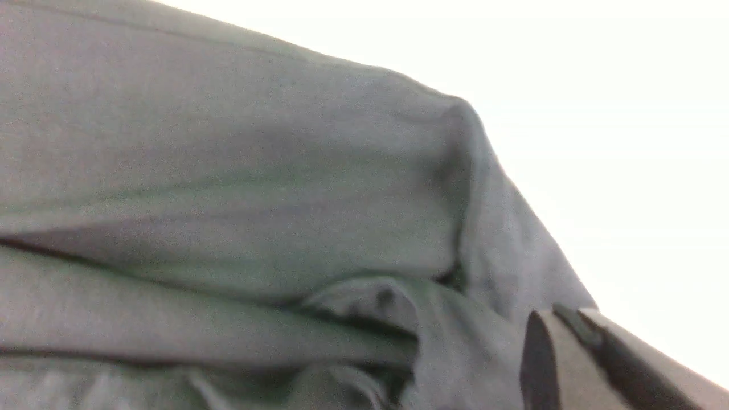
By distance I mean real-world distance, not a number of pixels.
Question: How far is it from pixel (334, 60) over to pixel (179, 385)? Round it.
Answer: Approximately 5 inches

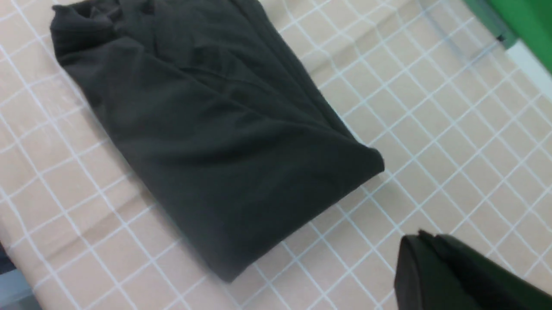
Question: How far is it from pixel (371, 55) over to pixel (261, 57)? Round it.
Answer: Approximately 6 inches

